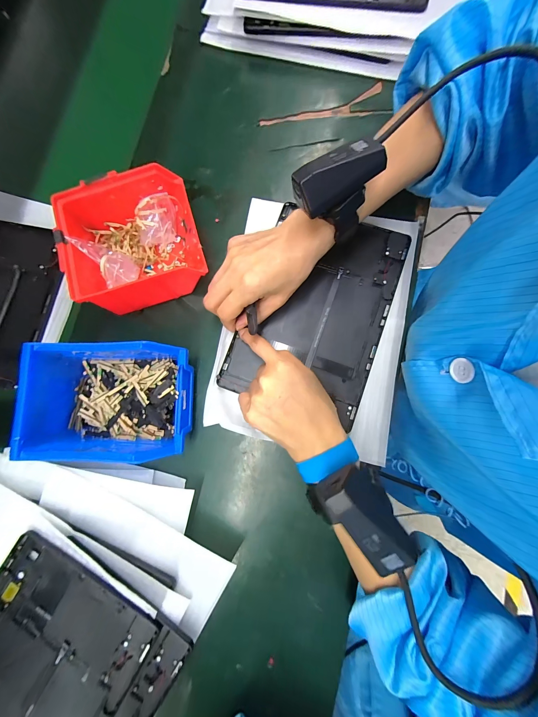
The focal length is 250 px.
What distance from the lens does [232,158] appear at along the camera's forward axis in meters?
0.326

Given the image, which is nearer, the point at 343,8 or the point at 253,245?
the point at 253,245

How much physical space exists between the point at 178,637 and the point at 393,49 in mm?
674

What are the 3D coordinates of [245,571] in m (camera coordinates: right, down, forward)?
(-0.024, 0.222, 0.261)

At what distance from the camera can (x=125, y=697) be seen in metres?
0.215

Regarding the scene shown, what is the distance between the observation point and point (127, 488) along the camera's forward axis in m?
0.245

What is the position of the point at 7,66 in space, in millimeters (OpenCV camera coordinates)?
(-507, -568, 488)

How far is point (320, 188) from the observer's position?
195 mm

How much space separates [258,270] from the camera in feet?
0.735

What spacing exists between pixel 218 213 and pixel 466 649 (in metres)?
0.455

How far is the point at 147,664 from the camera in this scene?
220 mm

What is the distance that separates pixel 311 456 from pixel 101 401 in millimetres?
223

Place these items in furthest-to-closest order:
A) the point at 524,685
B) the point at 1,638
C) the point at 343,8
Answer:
the point at 343,8
the point at 1,638
the point at 524,685

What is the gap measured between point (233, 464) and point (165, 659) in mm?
166

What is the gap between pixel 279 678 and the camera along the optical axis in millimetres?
249

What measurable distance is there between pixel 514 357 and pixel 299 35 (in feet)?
1.513

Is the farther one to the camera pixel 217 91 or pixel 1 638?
pixel 217 91

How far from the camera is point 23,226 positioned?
339 mm

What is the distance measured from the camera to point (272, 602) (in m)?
0.259

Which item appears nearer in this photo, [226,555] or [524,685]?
[524,685]

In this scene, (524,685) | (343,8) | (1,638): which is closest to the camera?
(524,685)

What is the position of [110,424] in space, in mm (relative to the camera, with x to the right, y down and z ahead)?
(-165, 69, 262)

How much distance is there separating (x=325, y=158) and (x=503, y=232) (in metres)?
0.142
